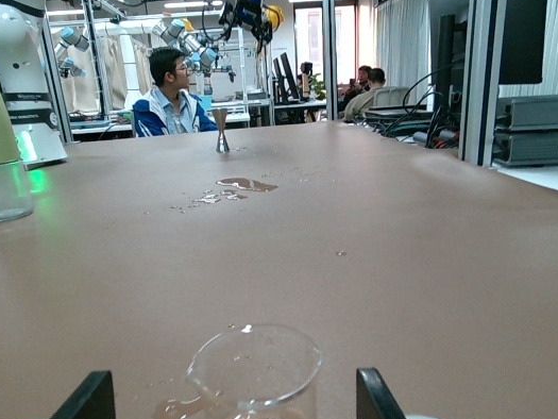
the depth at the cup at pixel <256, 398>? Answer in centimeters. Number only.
21.5

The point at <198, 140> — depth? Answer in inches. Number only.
58.4

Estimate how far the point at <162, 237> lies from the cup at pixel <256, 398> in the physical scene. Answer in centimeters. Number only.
29.9

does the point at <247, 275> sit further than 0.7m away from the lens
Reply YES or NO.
NO

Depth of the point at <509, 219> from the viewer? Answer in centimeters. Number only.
46.5

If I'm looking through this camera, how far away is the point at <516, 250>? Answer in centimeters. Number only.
38.3

